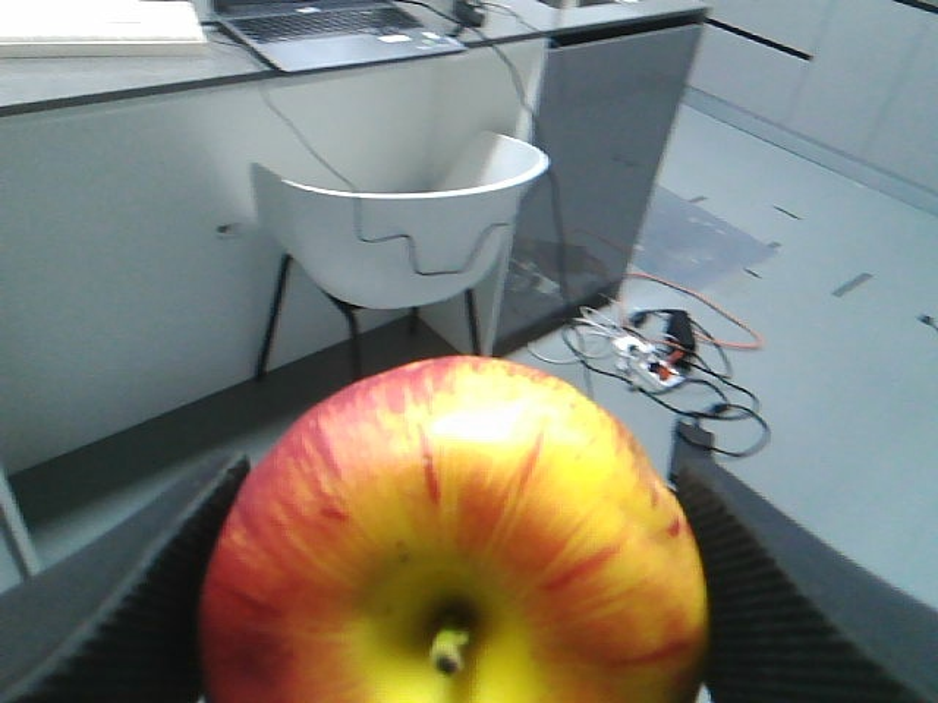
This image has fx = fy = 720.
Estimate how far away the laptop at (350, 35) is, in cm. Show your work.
Real size ~ 36.7 cm
Edges: (232, 35), (446, 35)
Size in the image = 446 - 232 = 214 px
Depth = focal length * real size / size in the image = 720 * 36.7 / 214 = 123.5 cm
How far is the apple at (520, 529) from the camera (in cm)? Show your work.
Real size ~ 6.4 cm
Edges: (223, 529), (689, 529)
Size in the image = 689 - 223 = 466 px
Depth = focal length * real size / size in the image = 720 * 6.4 / 466 = 9.9 cm
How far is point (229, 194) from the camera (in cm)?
155.3
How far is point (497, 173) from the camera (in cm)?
160.0
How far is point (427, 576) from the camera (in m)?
0.095
